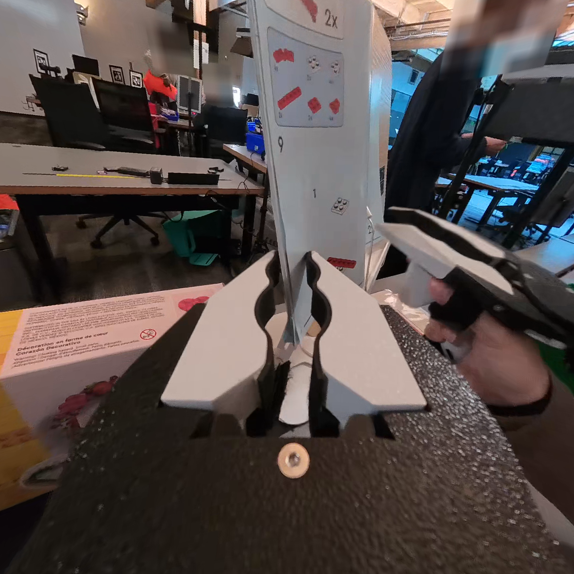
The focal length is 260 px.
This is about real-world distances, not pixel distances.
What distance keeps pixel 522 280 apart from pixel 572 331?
0.138 ft

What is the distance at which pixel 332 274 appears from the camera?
0.111 meters

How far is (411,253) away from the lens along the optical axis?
7.59 inches

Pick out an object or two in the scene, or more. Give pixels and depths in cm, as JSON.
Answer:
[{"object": "dark coat", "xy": [427, 137], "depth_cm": 85.2}]

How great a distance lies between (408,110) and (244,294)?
1116 millimetres

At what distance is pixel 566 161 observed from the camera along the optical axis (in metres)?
1.118

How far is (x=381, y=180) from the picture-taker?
0.834ft

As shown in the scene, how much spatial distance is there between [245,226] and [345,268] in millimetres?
1904

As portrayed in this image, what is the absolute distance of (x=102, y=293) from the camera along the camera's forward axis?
1575 mm

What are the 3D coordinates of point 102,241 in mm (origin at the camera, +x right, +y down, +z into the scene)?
(-1425, -358, 2027)

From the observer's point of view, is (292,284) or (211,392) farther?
(292,284)

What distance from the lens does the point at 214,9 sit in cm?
463.1

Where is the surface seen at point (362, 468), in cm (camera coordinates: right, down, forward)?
(1.4, 3.4, 4.9)

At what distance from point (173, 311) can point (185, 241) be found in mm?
1890

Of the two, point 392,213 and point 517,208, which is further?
point 517,208

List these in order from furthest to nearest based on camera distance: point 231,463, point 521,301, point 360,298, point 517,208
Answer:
point 517,208 → point 521,301 → point 360,298 → point 231,463

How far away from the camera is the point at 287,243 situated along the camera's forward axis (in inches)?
5.03

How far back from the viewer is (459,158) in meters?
0.865
